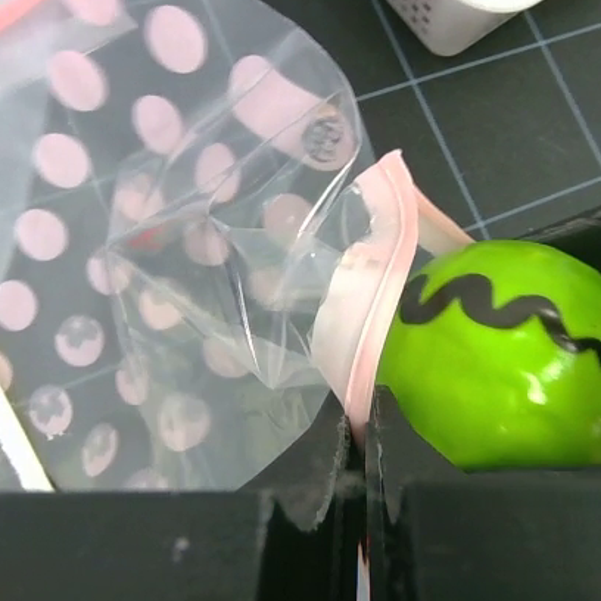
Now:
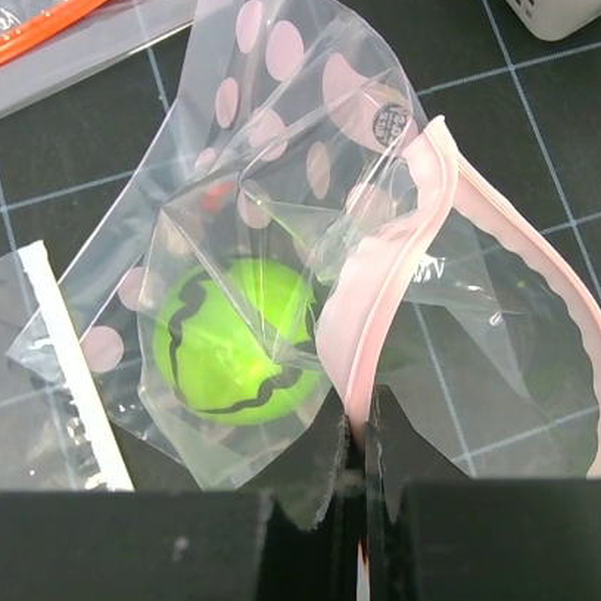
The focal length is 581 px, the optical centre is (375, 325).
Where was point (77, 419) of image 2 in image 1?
[0, 450]
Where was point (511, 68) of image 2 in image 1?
[413, 82]
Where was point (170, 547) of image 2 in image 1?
on the gripper
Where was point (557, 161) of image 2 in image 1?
[462, 167]
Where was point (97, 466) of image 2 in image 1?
hidden
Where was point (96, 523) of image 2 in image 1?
on the gripper
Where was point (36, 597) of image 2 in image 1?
on the gripper
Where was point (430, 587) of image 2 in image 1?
on the gripper
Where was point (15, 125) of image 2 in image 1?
out of view
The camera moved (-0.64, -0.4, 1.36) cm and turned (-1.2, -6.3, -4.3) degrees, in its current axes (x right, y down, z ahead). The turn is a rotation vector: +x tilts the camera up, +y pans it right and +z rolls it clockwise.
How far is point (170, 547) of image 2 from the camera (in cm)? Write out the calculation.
Same point in image 1: it moves with the camera, so can't triangulate
Depth ≈ 3.2 cm
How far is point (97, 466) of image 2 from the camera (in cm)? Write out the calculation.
Same point in image 1: hidden, so can't triangulate
Depth ≈ 30.7 cm
